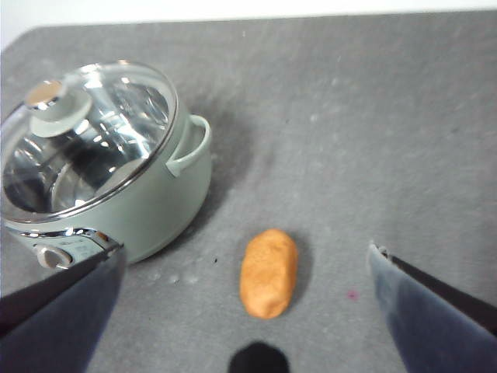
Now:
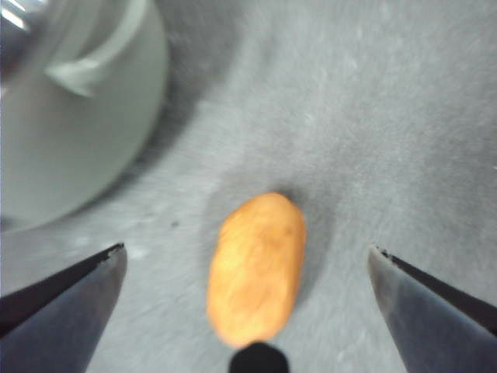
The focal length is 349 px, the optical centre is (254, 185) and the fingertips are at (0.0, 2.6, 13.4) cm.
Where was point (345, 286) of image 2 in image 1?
[325, 287]
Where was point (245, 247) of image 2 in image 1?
[260, 251]
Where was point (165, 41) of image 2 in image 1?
[211, 157]
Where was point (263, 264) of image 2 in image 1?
[271, 258]
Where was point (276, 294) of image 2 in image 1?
[279, 274]
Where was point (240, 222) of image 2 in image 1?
[256, 241]
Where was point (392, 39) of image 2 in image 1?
[340, 150]
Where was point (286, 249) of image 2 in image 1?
[284, 251]
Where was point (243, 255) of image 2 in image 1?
[259, 255]
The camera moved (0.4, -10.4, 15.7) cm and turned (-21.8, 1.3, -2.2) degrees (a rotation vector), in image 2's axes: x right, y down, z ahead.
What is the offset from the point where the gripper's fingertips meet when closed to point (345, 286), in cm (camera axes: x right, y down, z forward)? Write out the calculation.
Match in image 1: (325, 287)
Lens distortion: small
Corrected for the turn = (325, 287) rotated by (21.8, -1.3, 2.2) degrees = (313, 154)
Disparity in y = 154 - 286 = -132 px
Pixels from centre = 154 - 185 = -31 px
Depth = (focal length * move down - pixels from centre * move ahead) / disparity = (349 * (-10.4) - (-31) * 15.7) / (-132) = (-3629.6 - (-486.7)) / (-132) = -3142.9 / (-132) = 23.8 cm
Right of the camera = (x - centre x) * depth / focal length = (345 - 254) * 23.8 / 349 = 6.2 cm
Down from the camera = (y - centre y) * depth / focal length = (286 - 185) * 23.8 / 349 = 6.9 cm
Offset = (right, down, depth) - fingertips = (6.2, 6.9, 23.8) - (0.0, 2.6, 13.4) = (6.2, 4.3, 10.4) cm
Between the fingers? no
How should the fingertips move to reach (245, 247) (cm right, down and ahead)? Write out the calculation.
Match in image 1: (260, 251)
Lens distortion: small
Corrected for the turn = (260, 251) rotated by (21.8, -1.3, 2.2) degrees = (252, 117)
Disparity in y = 117 - 247 = -130 px
Pixels from centre = 117 - 185 = -68 px
Depth = (focal length * move down - pixels from centre * move ahead) / disparity = (349 * (-10.4) - (-68) * 15.7) / (-130) = (-3629.6 - (-1067.6)) / (-130) = -2562 / (-130) = 19.7 cm
Right of the camera = (x - centre x) * depth / focal length = (245 - 254) * 19.7 / 349 = -0.5 cm
Down from the camera = (y - centre y) * depth / focal length = (247 - 185) * 19.7 / 349 = 3.5 cm
Offset = (right, down, depth) - fingertips = (-0.5, 3.5, 19.7) - (0.0, 2.6, 13.4) = (-0.5, 0.9, 6.3) cm
Between the fingers? no
